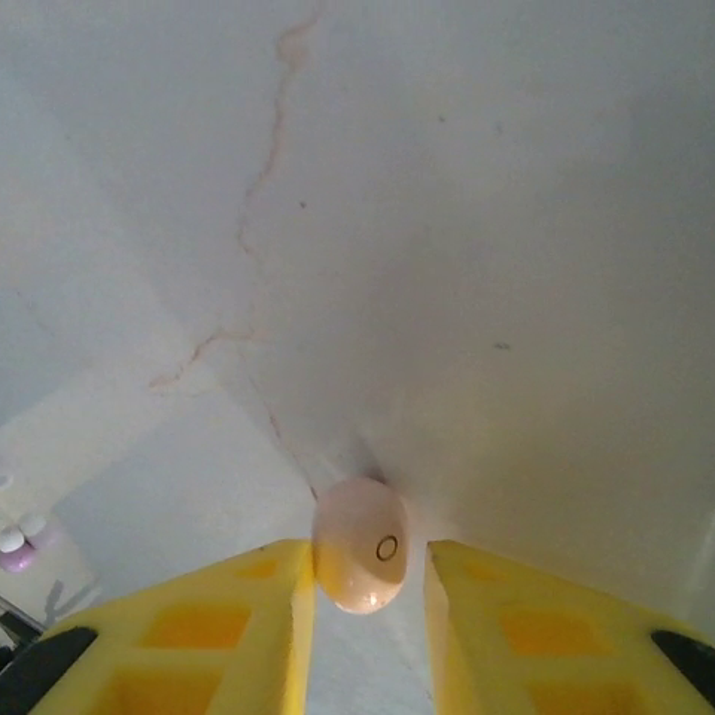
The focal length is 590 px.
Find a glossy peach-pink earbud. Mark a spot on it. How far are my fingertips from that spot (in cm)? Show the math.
Where the fingertips would meet: pixel (370, 567), depth ~ 9.4 cm
Glossy peach-pink earbud: pixel (364, 544), depth ~ 9.0 cm
Ahead = object depth - fingertip depth = 9.0 - 9.4 = -0.4 cm
Right of the fingertips ~ -0.1 cm
Down from the fingertips ~ -0.5 cm
Straight-line distance = sqrt(ahead**2 + right**2 + down**2) = sqrt((-0.4)**2 + (-0.1)**2 + (-0.5)**2) = 0.6 cm
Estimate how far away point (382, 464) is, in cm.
9.3
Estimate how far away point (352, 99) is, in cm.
6.3
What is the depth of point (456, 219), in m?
0.063
